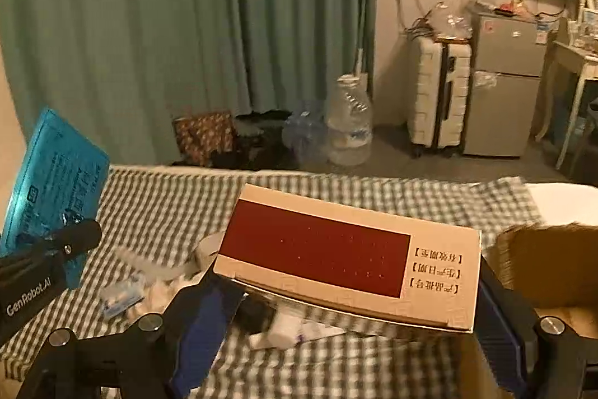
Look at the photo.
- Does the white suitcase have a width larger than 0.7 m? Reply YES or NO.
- NO
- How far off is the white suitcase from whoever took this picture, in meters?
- 1.66 m
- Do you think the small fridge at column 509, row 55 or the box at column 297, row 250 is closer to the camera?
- The box
